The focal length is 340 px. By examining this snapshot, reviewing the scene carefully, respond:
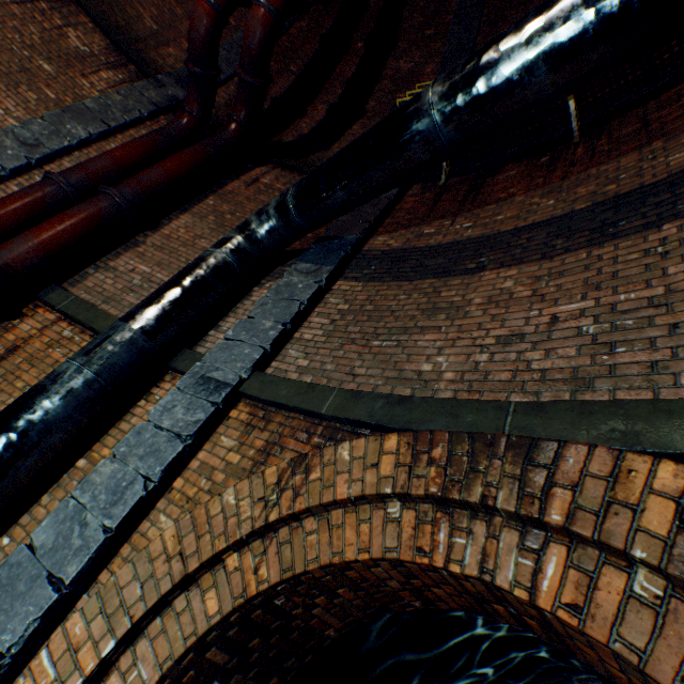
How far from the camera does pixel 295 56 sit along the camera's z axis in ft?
28.9

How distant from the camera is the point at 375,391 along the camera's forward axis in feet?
9.31

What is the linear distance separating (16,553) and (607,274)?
4.82 metres

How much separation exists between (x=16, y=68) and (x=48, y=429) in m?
7.07

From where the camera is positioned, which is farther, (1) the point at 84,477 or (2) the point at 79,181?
(2) the point at 79,181

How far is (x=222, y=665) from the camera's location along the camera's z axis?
2107 millimetres

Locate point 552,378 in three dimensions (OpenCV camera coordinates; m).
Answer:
(1.28, 0.23, 2.09)

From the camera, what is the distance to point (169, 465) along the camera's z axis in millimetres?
2836

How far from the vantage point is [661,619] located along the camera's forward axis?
1152 mm

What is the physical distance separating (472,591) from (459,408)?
0.96 metres

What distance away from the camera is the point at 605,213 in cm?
302

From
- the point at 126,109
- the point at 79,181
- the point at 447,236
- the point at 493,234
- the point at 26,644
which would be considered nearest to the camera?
the point at 26,644

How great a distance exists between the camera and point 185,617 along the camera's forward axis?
210 cm

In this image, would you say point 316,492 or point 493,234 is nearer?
point 316,492

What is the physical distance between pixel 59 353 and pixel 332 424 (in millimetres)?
3719

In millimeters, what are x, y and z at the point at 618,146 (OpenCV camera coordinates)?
(3056, -2158, 3783)

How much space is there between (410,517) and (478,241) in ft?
10.4

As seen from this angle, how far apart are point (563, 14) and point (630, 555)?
3013 mm

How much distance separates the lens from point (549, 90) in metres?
2.42

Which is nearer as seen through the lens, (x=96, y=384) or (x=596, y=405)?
(x=596, y=405)

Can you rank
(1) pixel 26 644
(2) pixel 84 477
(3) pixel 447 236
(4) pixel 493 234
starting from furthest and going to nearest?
(3) pixel 447 236
(4) pixel 493 234
(2) pixel 84 477
(1) pixel 26 644

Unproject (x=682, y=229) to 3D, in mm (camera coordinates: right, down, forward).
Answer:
(2323, -769, 2334)

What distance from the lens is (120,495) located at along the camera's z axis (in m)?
2.71
